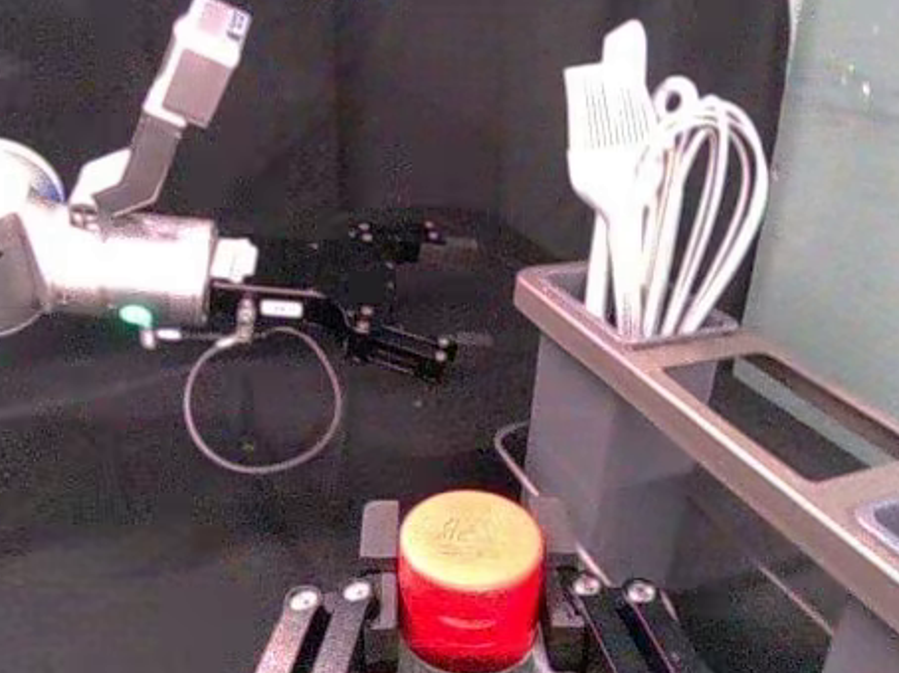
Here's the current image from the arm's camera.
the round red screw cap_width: 0.9 in
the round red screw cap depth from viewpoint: 4.8 in
